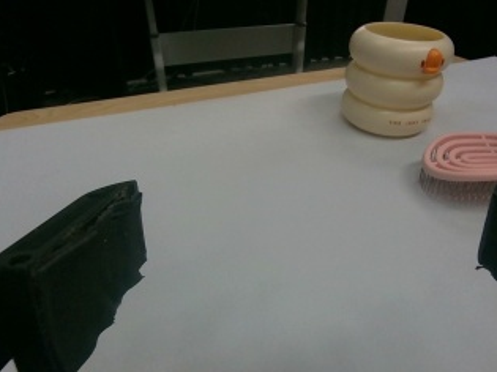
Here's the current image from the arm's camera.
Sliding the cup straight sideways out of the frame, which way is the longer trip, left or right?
Left.
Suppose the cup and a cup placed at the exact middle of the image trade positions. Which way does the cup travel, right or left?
Left.
